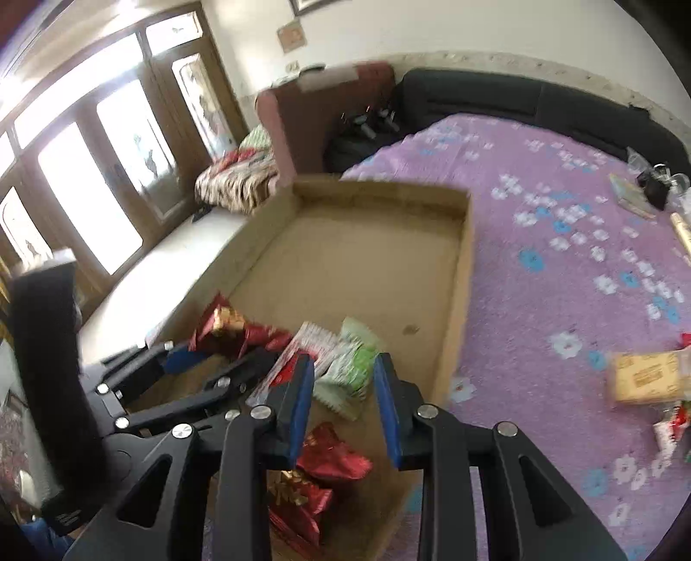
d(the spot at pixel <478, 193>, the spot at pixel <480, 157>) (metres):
0.123
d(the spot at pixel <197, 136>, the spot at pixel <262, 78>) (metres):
0.937
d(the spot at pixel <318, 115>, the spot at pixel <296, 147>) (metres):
0.204
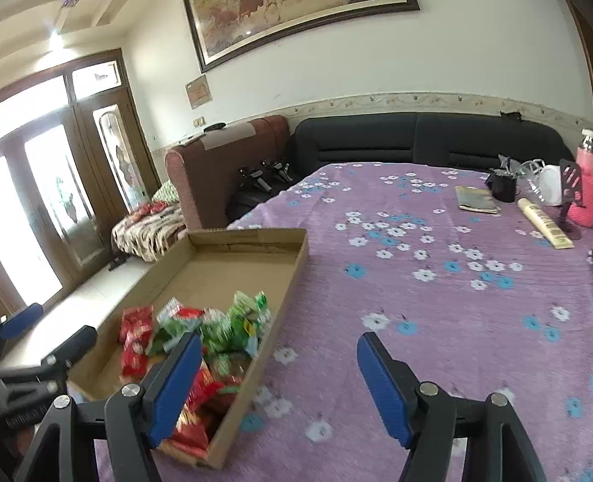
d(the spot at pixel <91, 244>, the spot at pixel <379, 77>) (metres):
3.156
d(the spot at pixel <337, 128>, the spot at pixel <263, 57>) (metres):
0.910
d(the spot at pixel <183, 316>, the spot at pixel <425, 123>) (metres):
1.510
